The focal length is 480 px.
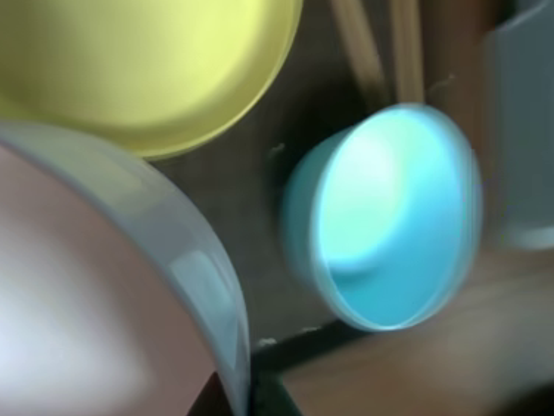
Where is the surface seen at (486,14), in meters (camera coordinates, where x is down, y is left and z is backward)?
(-0.143, -0.154, -0.370)

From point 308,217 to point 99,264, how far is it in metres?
0.12

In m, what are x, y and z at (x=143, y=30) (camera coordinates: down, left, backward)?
(-0.084, 0.063, -0.224)

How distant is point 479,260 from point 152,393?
317mm

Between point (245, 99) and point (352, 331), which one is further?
point (352, 331)

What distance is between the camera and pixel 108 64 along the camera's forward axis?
8.49 inches

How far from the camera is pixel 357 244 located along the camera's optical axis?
308 millimetres

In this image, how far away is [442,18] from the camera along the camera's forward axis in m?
0.34

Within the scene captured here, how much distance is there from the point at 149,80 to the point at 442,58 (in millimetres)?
217

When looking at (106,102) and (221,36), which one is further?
(221,36)

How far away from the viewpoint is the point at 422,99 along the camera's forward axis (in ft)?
1.10

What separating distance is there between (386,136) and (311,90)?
0.05 metres

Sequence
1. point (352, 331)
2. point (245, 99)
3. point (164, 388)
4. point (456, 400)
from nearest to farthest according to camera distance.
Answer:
point (164, 388) → point (245, 99) → point (352, 331) → point (456, 400)

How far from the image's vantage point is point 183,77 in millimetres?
236

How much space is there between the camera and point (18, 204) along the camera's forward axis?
12.5cm

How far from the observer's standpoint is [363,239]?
31.0 centimetres

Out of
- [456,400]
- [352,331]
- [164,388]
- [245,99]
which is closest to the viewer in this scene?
[164,388]

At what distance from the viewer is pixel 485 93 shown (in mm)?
376

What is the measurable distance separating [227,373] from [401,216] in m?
0.26

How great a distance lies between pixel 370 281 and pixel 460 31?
0.635 feet

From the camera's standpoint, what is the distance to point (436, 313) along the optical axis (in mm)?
361

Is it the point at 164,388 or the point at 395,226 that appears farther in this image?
the point at 395,226

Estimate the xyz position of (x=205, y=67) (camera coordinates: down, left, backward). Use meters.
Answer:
(-0.071, 0.036, -0.242)
